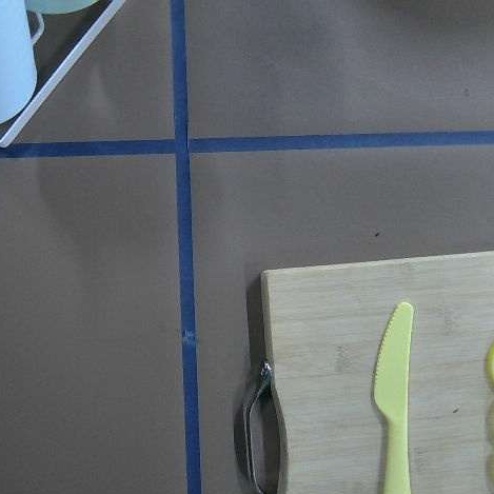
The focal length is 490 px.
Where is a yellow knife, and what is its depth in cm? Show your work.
Location: (391, 379)
Endpoints: (376, 403), (406, 404)
Apparent size = sqrt((406 - 376)**2 + (404 - 403)**2) = 30 px
Physical size ~ 2.1 cm
Distance = focal length * physical size / apparent size = 490 * 2.1 / 30 = 34.3 cm
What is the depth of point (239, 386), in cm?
34.4
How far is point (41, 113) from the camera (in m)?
0.340
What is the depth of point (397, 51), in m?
0.349
